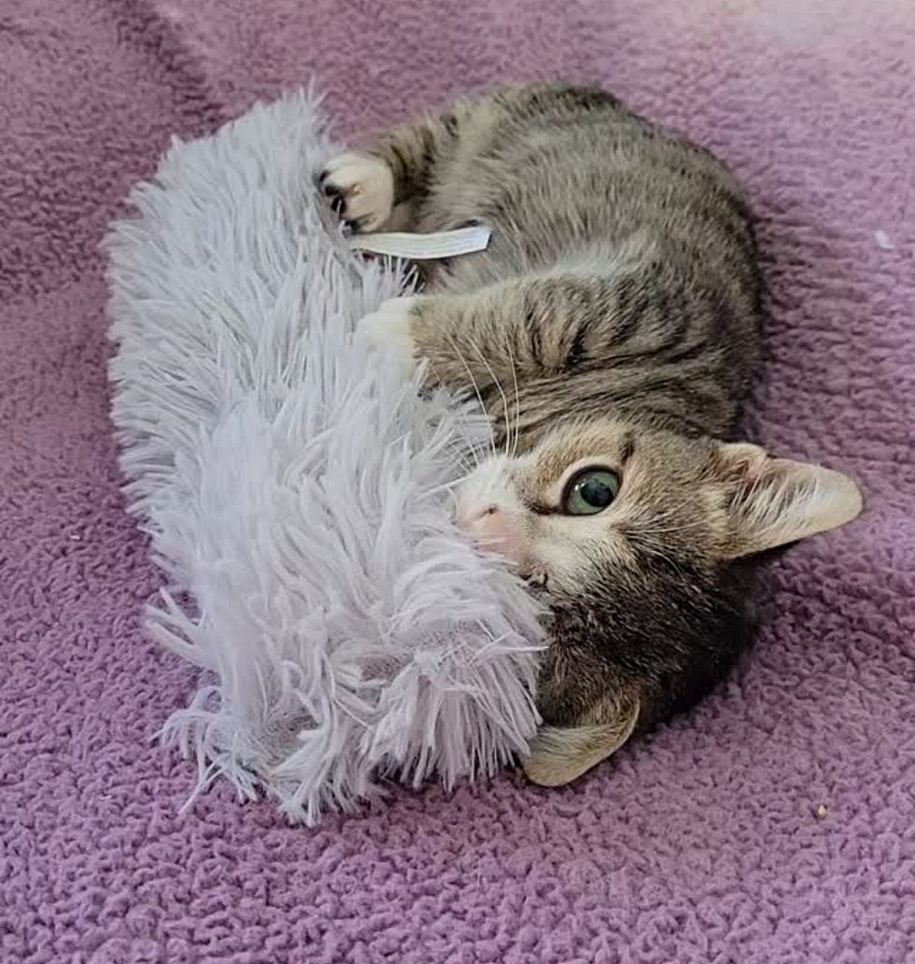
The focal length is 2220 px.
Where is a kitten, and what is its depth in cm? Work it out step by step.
Location: (597, 389)
Edges: (514, 90), (682, 706)
Size in the image = sqrt((682 - 514)^2 + (706 - 90)^2) = 638 px
Physical size ≈ 22.4 cm
Distance = focal length * physical size / size in the image = 2220 * 22.4 / 638 = 77.9 cm
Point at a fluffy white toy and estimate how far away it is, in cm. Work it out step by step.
Location: (304, 488)
Edges: (201, 141), (391, 777)
Size in the image = sqrt((391 - 201)^2 + (777 - 141)^2) = 664 px
Physical size ≈ 21.3 cm
Distance = focal length * physical size / size in the image = 2220 * 21.3 / 664 = 71.2 cm
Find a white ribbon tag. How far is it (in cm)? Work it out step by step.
Location: (425, 243)
Edges: (349, 246), (488, 240)
Size in the image = sqrt((488 - 349)^2 + (246 - 240)^2) = 139 px
Physical size ≈ 5.3 cm
Distance = focal length * physical size / size in the image = 2220 * 5.3 / 139 = 84.6 cm
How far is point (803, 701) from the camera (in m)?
0.755
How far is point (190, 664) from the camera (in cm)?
72.1
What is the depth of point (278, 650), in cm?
68.3
